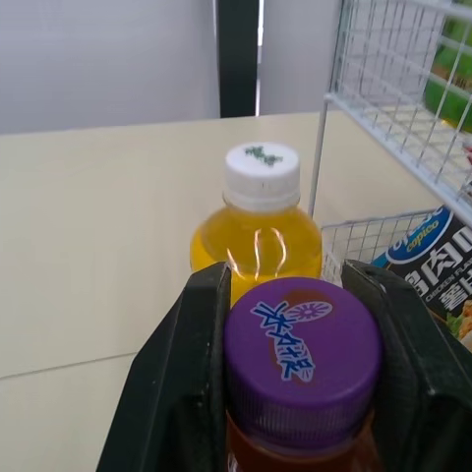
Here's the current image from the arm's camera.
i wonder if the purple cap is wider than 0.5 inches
yes
